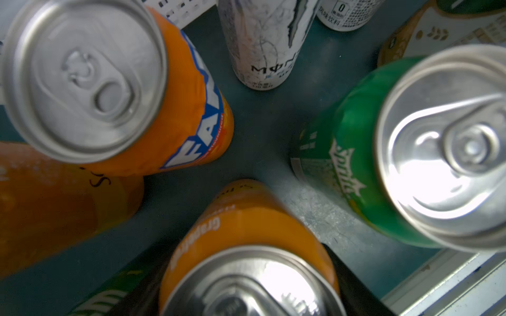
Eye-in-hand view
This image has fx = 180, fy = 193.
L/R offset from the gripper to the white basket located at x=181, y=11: Left: 6.2 cm.
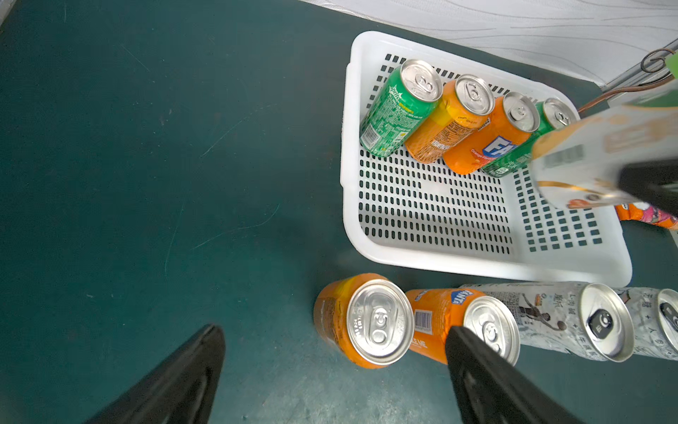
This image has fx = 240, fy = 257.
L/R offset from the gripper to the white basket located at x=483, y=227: Right: 22.7 cm.
